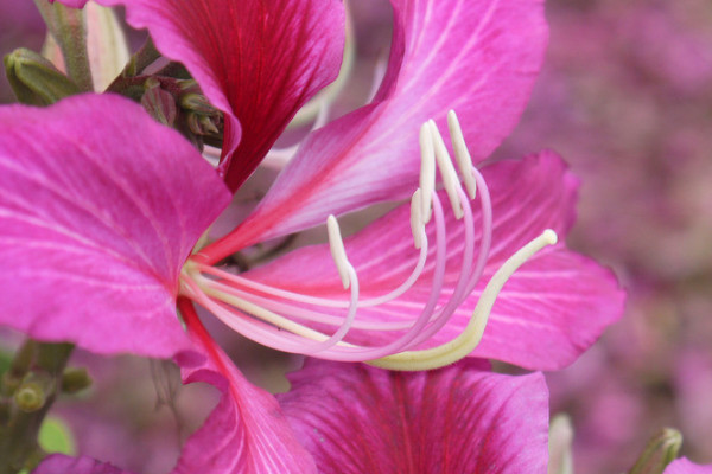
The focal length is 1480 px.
Input: Quick one: depth of the flower bud at [159, 103], in millimetres?
Output: 185 mm
Input: More than 400 mm between the camera and the veined petal at [525, 301]? (yes/no)
Output: no
Input: How distant is the flower bud at [159, 103] from the white flower part at [474, 324], in millimetres?
Output: 48 mm
Input: what is distance of the white flower part at [474, 324] to the camera
(Unit: millimetres)
Output: 187 mm
Input: Please tell me the depth of the spot at pixel [545, 303] as seen from the camera. (Unit: millimetres)
Output: 210 mm
Input: Has the spot at pixel [312, 70] got more than 79 mm of space between it and the camera? (yes/no)
Output: yes
Input: What is the distance between the camera and the spot at pixel [319, 210], in millimetres?
Output: 207 mm
Input: Depth of the spot at pixel [458, 348] from the viewer, in millimetres?
Output: 189 mm
